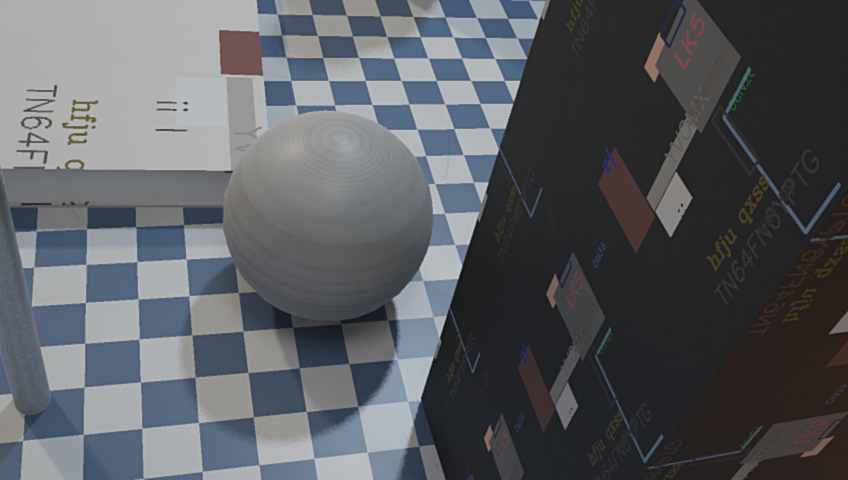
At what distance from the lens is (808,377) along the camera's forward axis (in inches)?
5.03

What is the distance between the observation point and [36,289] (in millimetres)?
250

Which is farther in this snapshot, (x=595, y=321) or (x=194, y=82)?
(x=194, y=82)

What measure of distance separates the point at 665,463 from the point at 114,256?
17.9 cm

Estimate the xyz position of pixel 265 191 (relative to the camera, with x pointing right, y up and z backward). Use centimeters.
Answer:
(-3.9, 1.2, -22.4)

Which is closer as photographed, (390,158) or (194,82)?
(390,158)

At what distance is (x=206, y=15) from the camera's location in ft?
1.05

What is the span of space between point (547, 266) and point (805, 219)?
2.64 inches

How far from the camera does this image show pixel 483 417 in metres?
0.20

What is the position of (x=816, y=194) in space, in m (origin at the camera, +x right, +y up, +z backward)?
(0.042, 0.005, -0.099)

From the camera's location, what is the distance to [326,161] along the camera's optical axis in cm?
22.3

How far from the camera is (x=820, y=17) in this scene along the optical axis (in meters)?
0.10

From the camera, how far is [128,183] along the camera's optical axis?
0.27m

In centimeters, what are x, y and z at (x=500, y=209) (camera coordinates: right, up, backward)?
(1.5, 0.6, -18.3)

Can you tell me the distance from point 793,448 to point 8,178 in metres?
0.22

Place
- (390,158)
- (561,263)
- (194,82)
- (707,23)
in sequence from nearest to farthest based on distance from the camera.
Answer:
(707,23) < (561,263) < (390,158) < (194,82)

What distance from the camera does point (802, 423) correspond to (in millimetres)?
140

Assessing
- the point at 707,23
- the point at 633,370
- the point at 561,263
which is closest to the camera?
the point at 707,23

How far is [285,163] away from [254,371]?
0.06 metres

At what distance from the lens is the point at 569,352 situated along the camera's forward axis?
0.522 feet
